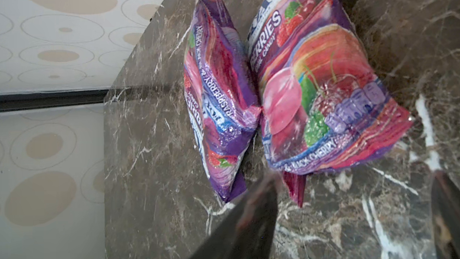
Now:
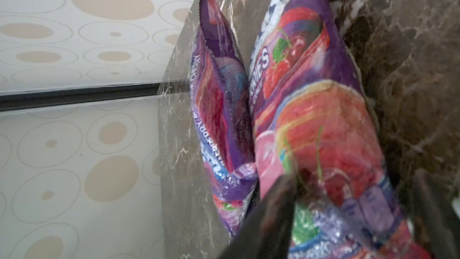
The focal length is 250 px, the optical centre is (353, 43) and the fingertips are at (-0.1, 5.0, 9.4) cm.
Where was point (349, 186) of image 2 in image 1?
[356, 81]
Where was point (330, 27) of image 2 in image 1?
out of view
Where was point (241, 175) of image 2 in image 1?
[243, 124]
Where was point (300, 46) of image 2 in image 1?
[311, 4]
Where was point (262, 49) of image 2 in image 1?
[272, 13]
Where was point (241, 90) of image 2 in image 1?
[242, 53]
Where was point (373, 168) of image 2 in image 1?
[370, 72]
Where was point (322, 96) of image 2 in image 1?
[332, 34]
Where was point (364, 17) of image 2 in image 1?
out of view
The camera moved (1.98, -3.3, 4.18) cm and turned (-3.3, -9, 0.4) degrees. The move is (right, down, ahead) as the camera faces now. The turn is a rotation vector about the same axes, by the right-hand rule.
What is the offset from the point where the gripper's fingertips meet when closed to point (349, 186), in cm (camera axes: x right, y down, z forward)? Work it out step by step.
Match in image 1: (356, 81)
Lens distortion: small
Corrected for the turn = (356, 81) rotated by (3.3, 9, -0.4) degrees = (396, 67)
Disparity in y = 67 - 186 = -119 px
Pixels from centre = 67 - 43 = 24 px
Depth = (focal length · move down - pixels from centre · move ahead) / disparity = (250 · (-3.3) - 24 · 4.18) / (-119) = (-825 - 100.32) / (-119) = -925.32 / (-119) = 7.8 cm
Right of the camera ≈ -0.1 cm
Down from the camera ≈ 4.2 cm
Offset = (right, down, depth) - fingertips = (-0.1, 4.2, 7.8) - (-0.1, 5.0, 9.4) = (0.0, -0.8, -1.6) cm
Is that point where the fingertips would close? maybe
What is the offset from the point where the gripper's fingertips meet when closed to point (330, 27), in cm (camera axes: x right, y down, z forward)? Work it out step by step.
Match in image 1: out of view, so can't triangulate
Estimated depth ≈ 11.3 cm
Right of the camera = (x - centre x) · depth / focal length = (330 - 353) · 11.3 / 250 = -1.0 cm
Down from the camera = (y - centre y) · depth / focal length = (27 - 43) · 11.3 / 250 = -0.7 cm
Offset = (right, down, depth) - fingertips = (-1.0, -0.7, 11.3) - (-0.1, 5.0, 9.4) = (-0.9, -5.7, 1.9) cm
Is that point where the fingertips would close? no
